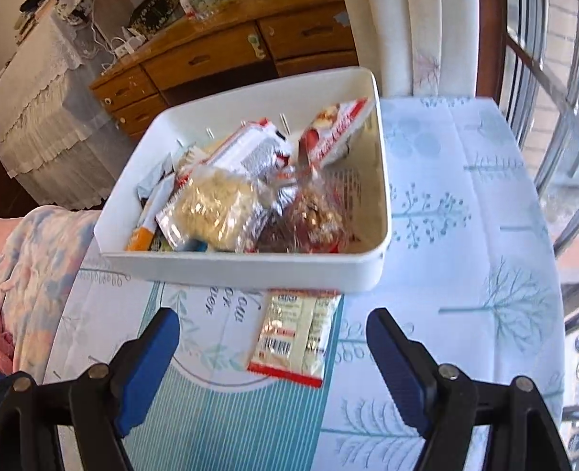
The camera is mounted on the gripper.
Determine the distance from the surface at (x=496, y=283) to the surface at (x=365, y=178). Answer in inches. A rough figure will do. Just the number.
7
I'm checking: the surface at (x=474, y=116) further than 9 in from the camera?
Yes.
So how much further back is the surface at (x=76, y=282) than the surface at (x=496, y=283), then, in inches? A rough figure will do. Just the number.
7
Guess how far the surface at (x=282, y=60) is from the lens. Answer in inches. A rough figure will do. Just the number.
32
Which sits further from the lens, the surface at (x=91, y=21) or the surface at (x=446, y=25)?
surface at (x=91, y=21)
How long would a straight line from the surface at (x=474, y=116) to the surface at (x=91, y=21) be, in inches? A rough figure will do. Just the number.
60
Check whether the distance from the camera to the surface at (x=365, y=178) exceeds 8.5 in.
Yes.
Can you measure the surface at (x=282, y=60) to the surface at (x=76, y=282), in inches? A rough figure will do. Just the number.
33
